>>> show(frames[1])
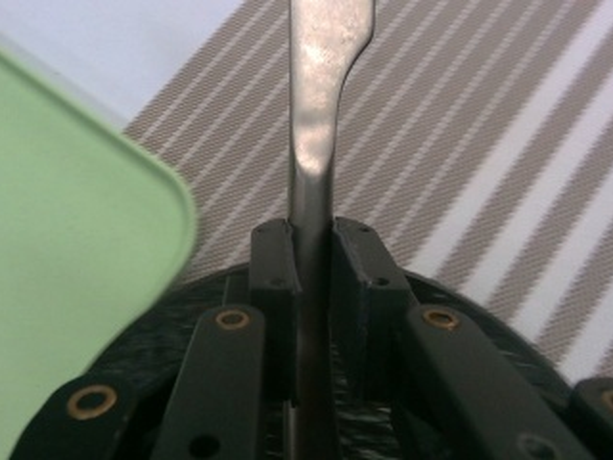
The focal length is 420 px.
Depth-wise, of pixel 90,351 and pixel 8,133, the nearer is pixel 90,351.
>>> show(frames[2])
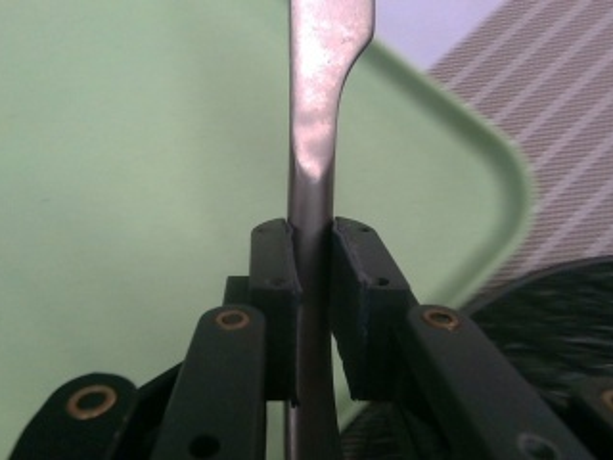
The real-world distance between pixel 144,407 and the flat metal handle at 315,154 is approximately 6.4 cm.
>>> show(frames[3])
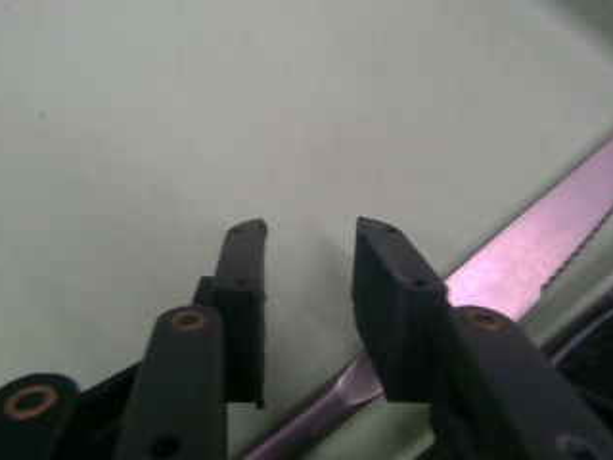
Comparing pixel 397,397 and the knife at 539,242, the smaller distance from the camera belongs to pixel 397,397.
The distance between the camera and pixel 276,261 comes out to 13.1 cm.
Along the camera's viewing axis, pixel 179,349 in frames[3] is 6.1 cm out.
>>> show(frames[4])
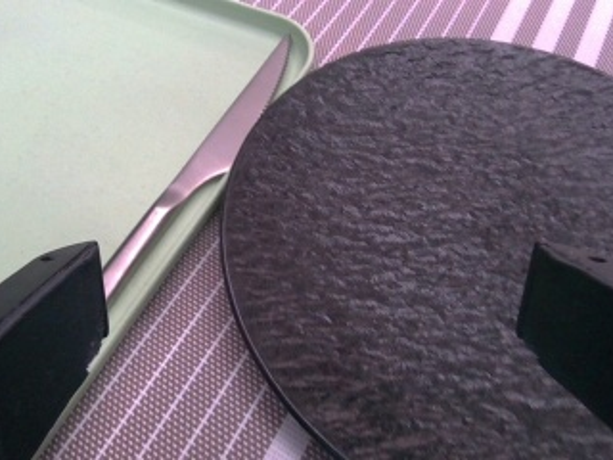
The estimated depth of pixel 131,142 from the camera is 20.7 cm.
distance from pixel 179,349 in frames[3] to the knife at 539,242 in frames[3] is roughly 10.8 cm
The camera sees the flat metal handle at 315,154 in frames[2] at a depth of 9.8 cm.
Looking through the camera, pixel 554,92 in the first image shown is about 20.4 cm away.
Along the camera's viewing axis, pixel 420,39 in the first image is 21.5 cm out.
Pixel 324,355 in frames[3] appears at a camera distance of 12.4 cm.
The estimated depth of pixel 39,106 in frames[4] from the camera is 21.7 cm.
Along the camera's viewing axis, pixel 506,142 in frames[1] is 19.8 cm out.
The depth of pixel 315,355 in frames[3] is 12.4 cm.
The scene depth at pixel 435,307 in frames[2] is 7.6 cm.
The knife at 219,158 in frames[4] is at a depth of 19.9 cm.
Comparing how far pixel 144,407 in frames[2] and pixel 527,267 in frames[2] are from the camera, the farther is pixel 527,267 in frames[2].
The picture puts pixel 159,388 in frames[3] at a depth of 5.4 cm.
